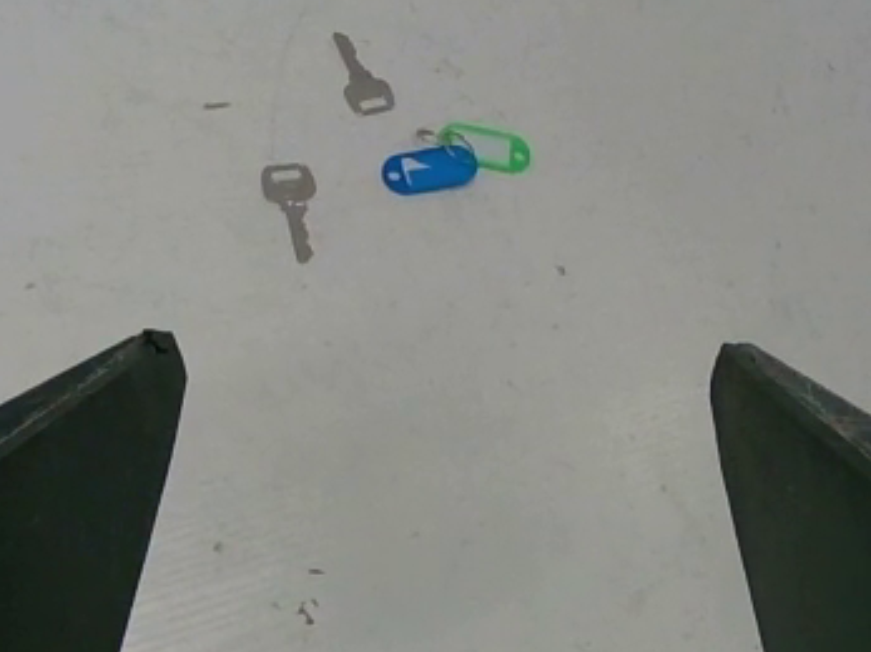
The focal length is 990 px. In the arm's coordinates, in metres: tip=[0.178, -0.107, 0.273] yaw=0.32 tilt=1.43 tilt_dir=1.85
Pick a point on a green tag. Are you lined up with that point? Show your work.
Green tag: pixel (498, 149)
Where the gripper would land if lowered straight down: (252, 639)
Offset right in the picture ≈ 0.092 m
Offset up in the picture ≈ 0.243 m
Picture right, in the arm's axes = (cos(yaw), sin(yaw)) = (cos(0.32), sin(0.32)) = (0.949, 0.315)
Picture up, in the arm's axes = (-sin(yaw), cos(yaw)) = (-0.315, 0.949)
Move = offset right × picture right + offset up × picture up = 0.092 × (0.949, 0.315) + 0.243 × (-0.315, 0.949) = (0.011, 0.260) m
New position = tip + move = (0.178, -0.107) + (0.011, 0.260) = (0.189, 0.153) m
Length of the move = √(0.011² + 0.260²) = 0.260 m
Lined up (within 0.02 m)? 0.260 ≥ 0.02, so no
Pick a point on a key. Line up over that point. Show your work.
Key: pixel (287, 184)
Where the gripper would land if lowered straight down: (252, 639)
Offset right in the picture ≈ -0.010 m, after correcting for the viewing angle (in raw pixels, the point is right of the landing spot)
Offset up in the picture ≈ 0.200 m
Picture right, in the arm's axes = (cos(yaw), sin(yaw)) = (cos(0.32), sin(0.32)) = (0.949, 0.315)
Picture up, in the arm's axes = (-sin(yaw), cos(yaw)) = (-0.315, 0.949)
Move = offset right × picture right + offset up × picture up = -0.010 × (0.949, 0.315) + 0.200 × (-0.315, 0.949) = (-0.072, 0.187) m
New position = tip + move = (0.178, -0.107) + (-0.072, 0.187) = (0.106, 0.080) m
Length of the move = √((-0.072)² + 0.187²) = 0.200 m
Lined up already (within 0.02 m)? 0.200 ≥ 0.02, so no
